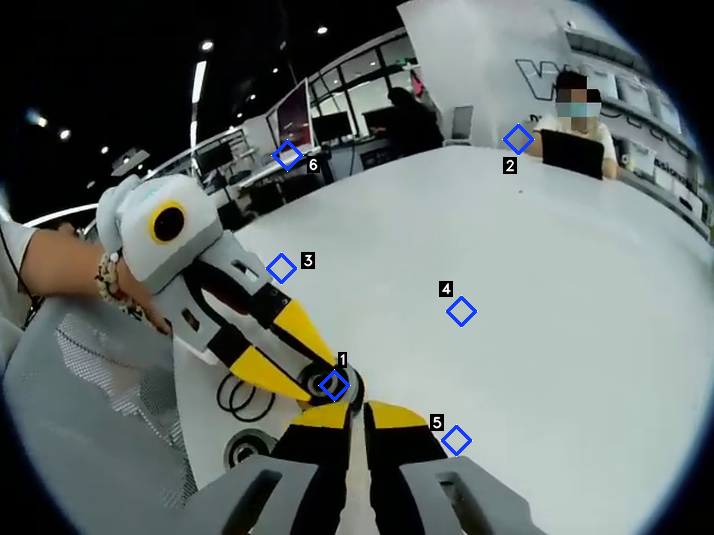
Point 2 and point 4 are 248.7 centimetres apart.
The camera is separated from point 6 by 75.4 centimetres.
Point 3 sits 30.2 centimetres from the camera.
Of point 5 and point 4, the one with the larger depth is point 4.
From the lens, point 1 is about 13.1 centimetres away.
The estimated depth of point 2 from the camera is 157.8 centimetres.
